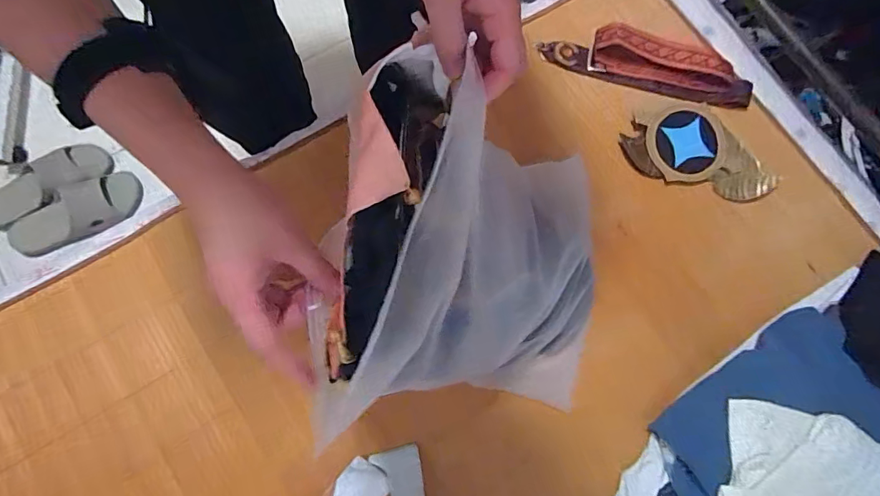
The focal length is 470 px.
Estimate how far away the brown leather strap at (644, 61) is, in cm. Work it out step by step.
Edge pixels: (538, 43), (752, 97)
Actual size ≈ 31.7 cm
Apparent size = √((752 - 538)² + (97 - 43)²) = 221 px
Distance from the camera = focal length · actual size / apparent size = 470 · 31.7 / 221 = 67.4 cm
